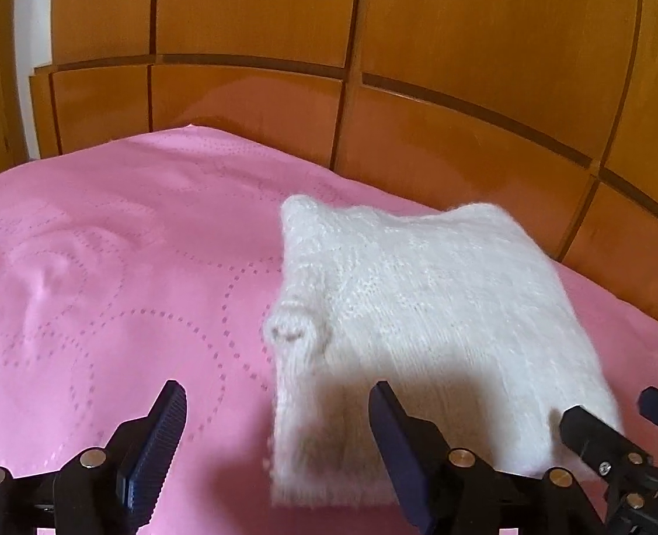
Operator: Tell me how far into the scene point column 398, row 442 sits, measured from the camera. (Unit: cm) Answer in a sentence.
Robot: Looking through the camera, point column 398, row 442 is about 8.8 cm away.
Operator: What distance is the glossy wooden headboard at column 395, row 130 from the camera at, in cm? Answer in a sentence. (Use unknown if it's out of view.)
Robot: The estimated depth of the glossy wooden headboard at column 395, row 130 from the camera is 48.9 cm.
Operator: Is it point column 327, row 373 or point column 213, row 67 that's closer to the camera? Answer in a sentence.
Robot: Comparing point column 327, row 373 and point column 213, row 67, the smaller distance from the camera belongs to point column 327, row 373.
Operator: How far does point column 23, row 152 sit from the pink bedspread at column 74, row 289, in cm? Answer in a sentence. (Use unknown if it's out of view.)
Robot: Measured in 3D, the distance from the pink bedspread at column 74, row 289 to point column 23, row 152 is 229.4 cm.
